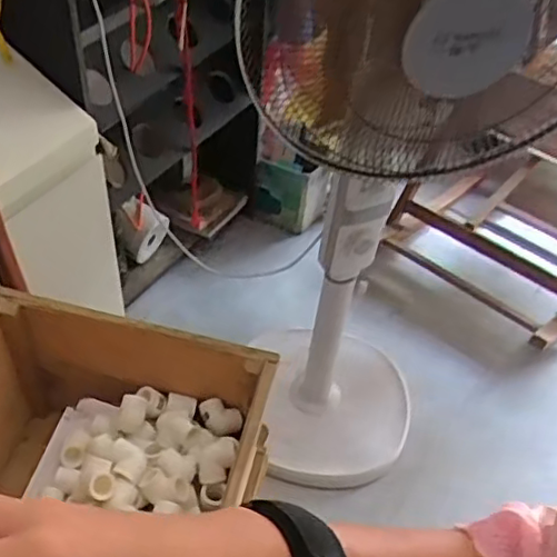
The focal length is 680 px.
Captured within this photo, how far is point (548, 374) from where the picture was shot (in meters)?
1.695

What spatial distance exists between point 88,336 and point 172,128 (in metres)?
0.923

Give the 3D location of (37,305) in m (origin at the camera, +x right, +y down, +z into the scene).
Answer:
(-0.334, 0.036, 0.902)

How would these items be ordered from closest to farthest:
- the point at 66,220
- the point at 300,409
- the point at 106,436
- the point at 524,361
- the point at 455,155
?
the point at 106,436
the point at 455,155
the point at 66,220
the point at 300,409
the point at 524,361

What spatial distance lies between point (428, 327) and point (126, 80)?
0.978 meters

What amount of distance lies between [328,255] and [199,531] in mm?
1012

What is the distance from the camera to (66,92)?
4.228ft

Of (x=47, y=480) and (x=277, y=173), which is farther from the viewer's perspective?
(x=277, y=173)

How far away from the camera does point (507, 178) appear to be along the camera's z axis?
6.849 ft

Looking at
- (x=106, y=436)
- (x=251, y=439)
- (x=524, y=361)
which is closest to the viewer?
(x=251, y=439)

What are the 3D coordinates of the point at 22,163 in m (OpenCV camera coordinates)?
(-0.501, -0.224, 1.299)

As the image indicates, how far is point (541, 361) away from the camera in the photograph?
1.696 metres

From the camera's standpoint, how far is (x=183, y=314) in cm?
183.0

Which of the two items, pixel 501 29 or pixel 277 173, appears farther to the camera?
pixel 277 173

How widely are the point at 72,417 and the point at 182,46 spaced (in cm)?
99.1

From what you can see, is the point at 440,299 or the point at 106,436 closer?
the point at 106,436

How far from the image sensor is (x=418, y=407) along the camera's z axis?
5.367 ft

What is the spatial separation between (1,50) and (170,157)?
63.5 cm

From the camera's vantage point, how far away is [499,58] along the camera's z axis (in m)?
0.845

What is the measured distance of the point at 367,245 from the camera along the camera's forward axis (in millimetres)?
1239

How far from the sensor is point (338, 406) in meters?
1.599

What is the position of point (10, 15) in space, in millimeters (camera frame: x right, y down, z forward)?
(-489, -477, 1234)

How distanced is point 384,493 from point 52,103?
1057 millimetres
